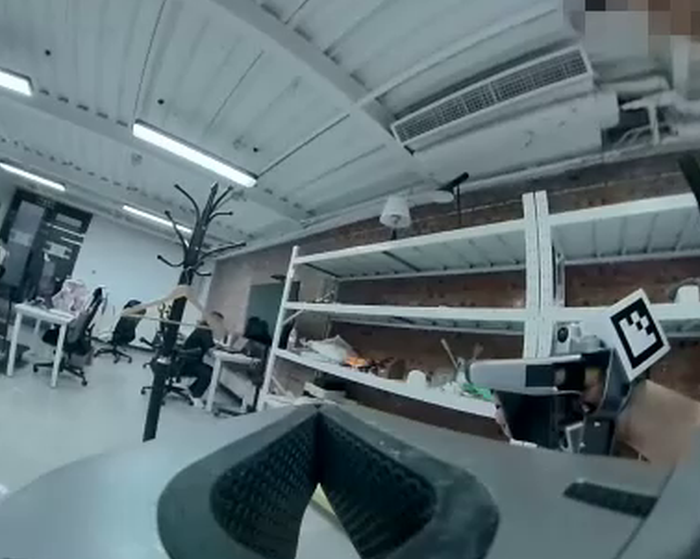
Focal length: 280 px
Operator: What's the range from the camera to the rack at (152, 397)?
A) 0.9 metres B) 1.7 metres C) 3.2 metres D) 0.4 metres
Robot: A)
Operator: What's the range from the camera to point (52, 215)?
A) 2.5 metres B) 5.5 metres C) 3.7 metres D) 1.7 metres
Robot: C)
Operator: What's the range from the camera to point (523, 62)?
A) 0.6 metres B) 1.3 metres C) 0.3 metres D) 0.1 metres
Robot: B)
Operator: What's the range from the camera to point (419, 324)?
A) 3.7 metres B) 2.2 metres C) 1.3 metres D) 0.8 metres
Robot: B)
